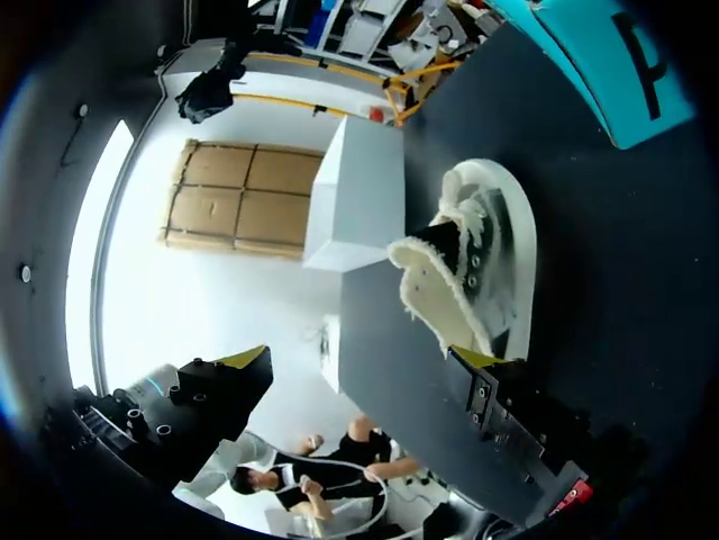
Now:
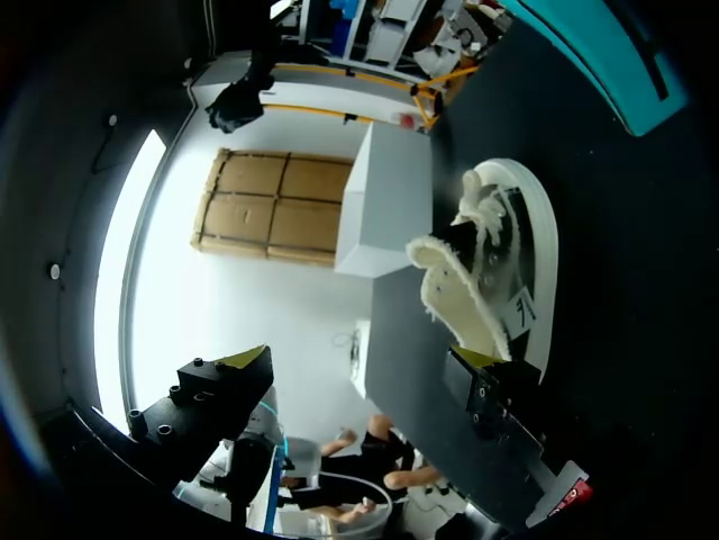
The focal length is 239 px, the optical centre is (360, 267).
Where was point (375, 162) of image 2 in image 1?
[349, 156]
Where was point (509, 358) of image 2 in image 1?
[492, 356]
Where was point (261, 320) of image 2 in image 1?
[229, 316]
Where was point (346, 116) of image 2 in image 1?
[316, 107]
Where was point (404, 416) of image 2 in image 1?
[384, 412]
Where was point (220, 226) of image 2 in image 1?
[187, 220]
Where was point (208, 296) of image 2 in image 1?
[176, 293]
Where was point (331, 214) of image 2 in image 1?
[299, 207]
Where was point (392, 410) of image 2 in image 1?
[371, 406]
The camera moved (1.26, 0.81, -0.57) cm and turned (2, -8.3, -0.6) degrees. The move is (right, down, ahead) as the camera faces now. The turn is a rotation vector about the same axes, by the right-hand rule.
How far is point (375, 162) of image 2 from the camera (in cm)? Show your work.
Same point in image 1: (349, 156)
Lens distortion: too large to triangulate
Depth ≈ 43.6 cm
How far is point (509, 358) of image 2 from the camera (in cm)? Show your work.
Same point in image 1: (492, 356)
Lens distortion: too large to triangulate
Depth ≈ 15.1 cm
